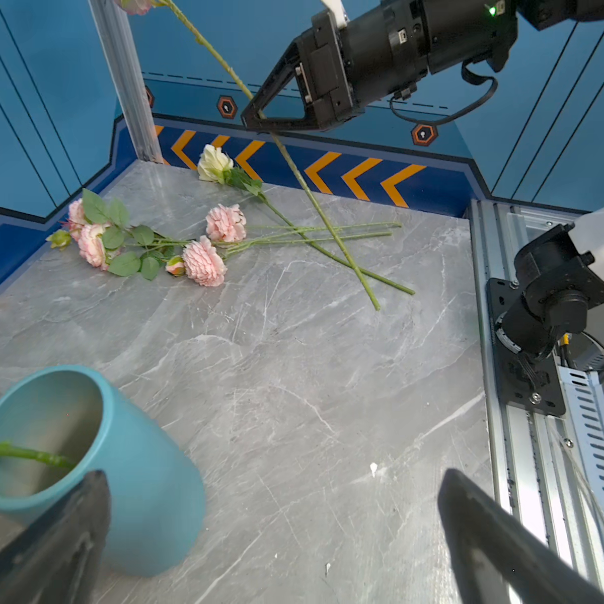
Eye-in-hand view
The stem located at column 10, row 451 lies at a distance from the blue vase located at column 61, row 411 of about three centimetres.
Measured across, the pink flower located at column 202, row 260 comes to six centimetres.
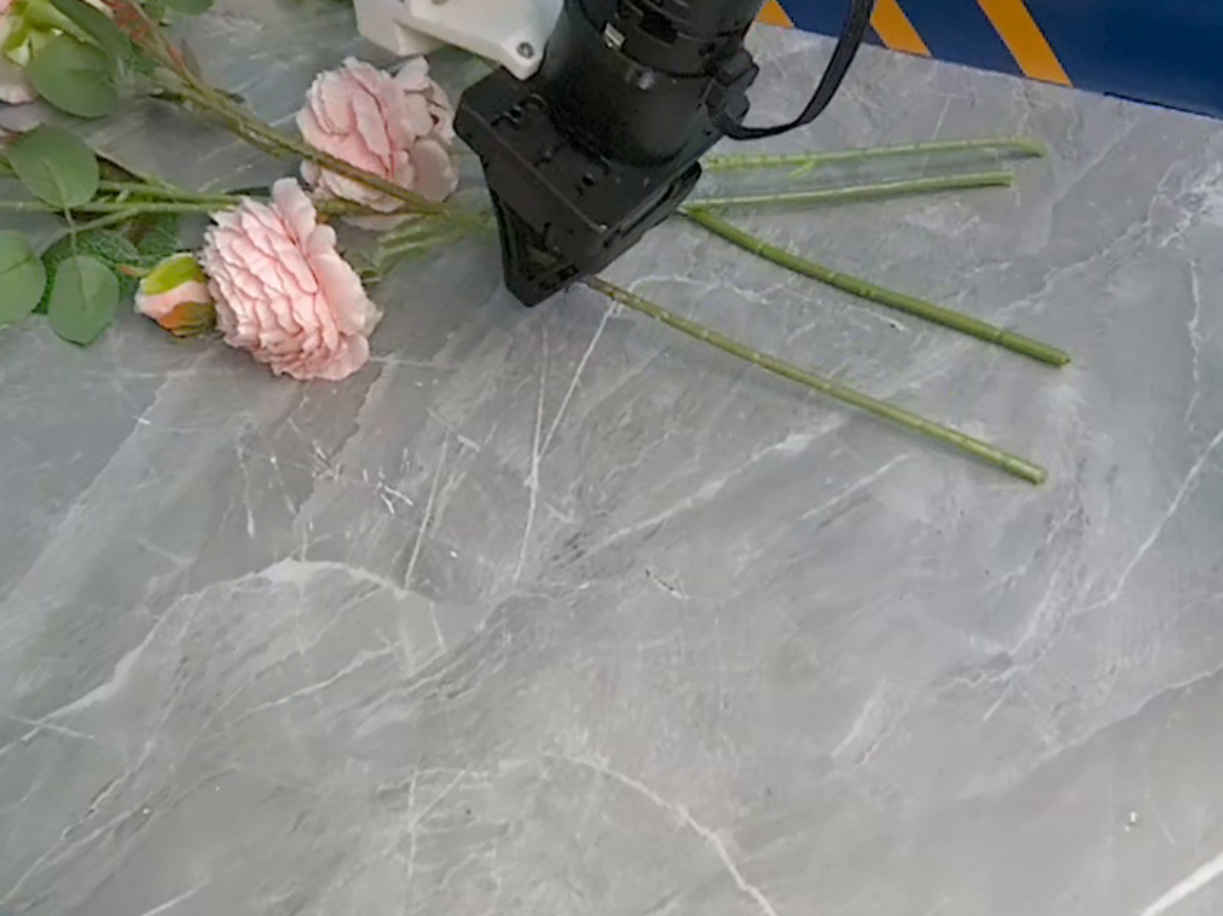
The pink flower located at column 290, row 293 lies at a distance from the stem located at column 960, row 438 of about twenty-seven centimetres.
